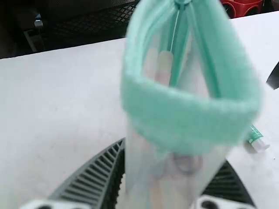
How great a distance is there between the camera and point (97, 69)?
399mm

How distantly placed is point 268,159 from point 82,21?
24.48 inches

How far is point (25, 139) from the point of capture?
0.29 m

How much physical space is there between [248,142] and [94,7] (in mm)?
586

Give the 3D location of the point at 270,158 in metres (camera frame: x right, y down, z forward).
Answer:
(0.169, 0.069, 0.254)

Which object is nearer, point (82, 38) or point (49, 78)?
point (49, 78)

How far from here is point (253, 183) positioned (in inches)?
9.23

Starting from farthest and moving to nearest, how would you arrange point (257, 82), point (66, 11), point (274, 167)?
point (66, 11) > point (257, 82) > point (274, 167)

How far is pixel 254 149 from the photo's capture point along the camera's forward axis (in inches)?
10.44

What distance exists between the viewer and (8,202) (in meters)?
0.23

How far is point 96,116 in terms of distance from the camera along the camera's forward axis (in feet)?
1.03

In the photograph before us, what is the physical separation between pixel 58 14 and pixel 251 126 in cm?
62.2

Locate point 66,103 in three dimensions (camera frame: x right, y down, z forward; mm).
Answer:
(-124, -3, 337)

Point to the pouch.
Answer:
(187, 105)

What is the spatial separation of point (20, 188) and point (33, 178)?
1.8cm

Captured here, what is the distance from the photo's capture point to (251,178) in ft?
0.78

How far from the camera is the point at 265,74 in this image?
368mm

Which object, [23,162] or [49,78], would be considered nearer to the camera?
[23,162]
